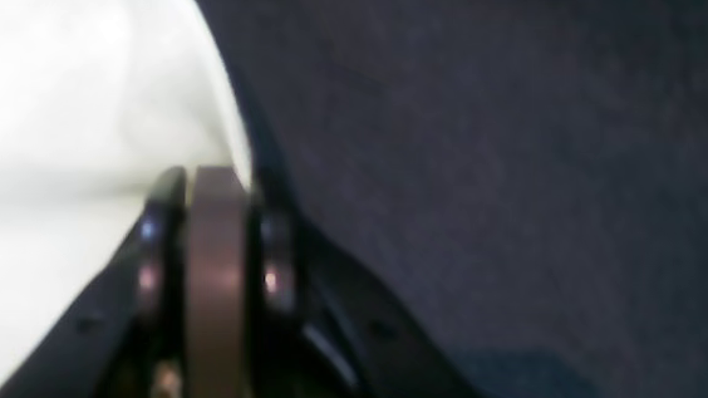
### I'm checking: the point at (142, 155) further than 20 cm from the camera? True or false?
false

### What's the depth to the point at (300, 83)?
about 13.5 cm

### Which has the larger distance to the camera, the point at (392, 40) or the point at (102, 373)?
the point at (392, 40)

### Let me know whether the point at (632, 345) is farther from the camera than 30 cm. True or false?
false

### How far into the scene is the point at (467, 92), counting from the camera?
about 13.4 cm

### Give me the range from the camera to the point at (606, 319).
about 12.8 cm

